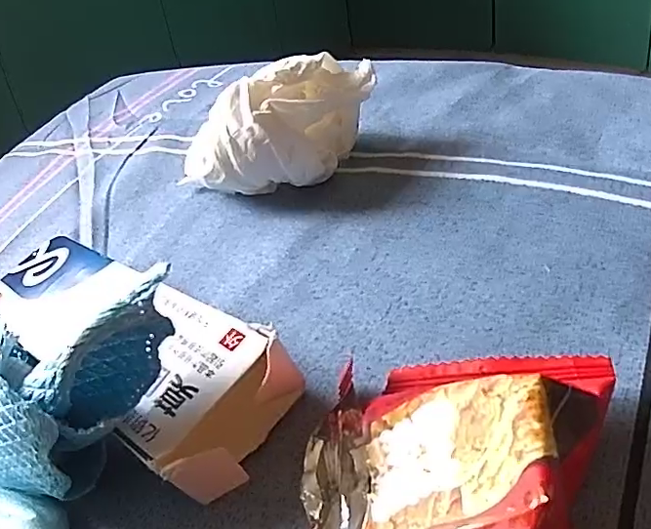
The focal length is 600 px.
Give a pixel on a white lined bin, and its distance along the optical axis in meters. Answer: Not visible.
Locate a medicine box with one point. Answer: column 221, row 368
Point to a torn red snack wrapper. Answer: column 474, row 514
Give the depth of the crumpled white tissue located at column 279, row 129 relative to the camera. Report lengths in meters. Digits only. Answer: 0.213
